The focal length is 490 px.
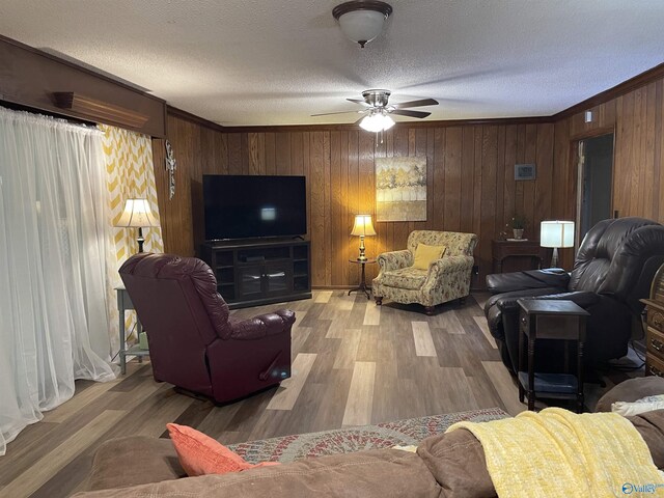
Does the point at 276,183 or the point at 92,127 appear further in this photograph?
the point at 276,183

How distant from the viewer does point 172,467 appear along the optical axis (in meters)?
1.27

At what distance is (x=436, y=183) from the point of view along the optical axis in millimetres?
6887

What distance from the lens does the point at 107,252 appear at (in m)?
4.25

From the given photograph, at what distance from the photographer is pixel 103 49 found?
3.23m

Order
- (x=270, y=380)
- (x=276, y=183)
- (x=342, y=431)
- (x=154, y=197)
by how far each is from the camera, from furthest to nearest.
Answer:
(x=276, y=183) → (x=154, y=197) → (x=270, y=380) → (x=342, y=431)

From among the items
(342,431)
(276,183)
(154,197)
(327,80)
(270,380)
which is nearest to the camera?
(342,431)

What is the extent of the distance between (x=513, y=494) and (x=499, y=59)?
346cm

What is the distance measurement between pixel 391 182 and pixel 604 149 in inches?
121

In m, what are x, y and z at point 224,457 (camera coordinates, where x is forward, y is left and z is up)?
(1.11, 0.24, -0.47)

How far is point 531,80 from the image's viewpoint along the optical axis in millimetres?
4348

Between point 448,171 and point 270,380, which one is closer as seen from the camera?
point 270,380

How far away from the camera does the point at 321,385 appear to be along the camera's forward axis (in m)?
3.67

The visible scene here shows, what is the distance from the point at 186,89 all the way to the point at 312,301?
10.5 feet

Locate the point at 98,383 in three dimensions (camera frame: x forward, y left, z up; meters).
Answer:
(3.80, 1.81, -1.04)

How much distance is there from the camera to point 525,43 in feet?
10.6

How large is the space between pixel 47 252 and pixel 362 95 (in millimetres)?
3077

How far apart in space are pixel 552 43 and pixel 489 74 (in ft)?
2.85

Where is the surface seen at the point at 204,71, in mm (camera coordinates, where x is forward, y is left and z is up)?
(3820, 990, 1386)

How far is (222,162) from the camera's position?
7051 mm

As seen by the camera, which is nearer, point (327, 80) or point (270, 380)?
point (270, 380)

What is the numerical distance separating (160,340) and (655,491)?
119 inches

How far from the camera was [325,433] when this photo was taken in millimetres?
2910
